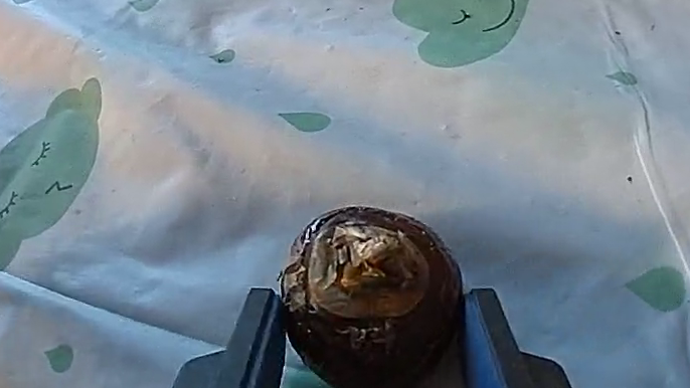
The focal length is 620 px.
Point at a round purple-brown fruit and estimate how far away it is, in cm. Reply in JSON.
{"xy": [372, 289], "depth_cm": 11.0}
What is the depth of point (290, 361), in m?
0.13
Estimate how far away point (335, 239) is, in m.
0.12
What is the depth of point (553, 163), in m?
0.15
